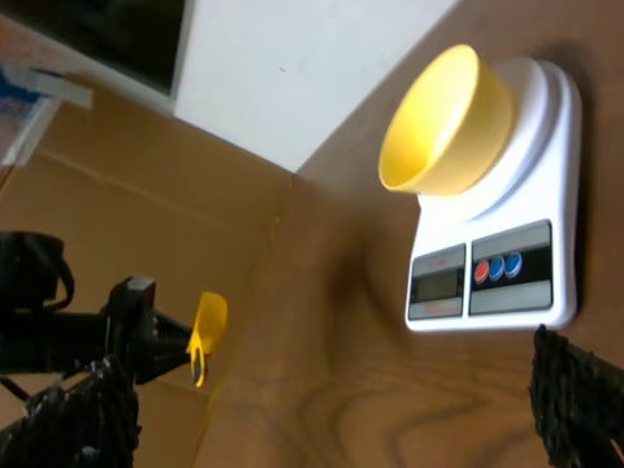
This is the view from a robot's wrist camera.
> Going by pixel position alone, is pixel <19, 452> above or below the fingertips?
below
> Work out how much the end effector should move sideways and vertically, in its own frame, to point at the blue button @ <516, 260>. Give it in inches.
right by 5.0 inches, down by 2.3 inches
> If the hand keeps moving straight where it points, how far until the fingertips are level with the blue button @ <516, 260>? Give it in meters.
0.166 meters
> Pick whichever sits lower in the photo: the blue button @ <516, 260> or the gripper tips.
the gripper tips
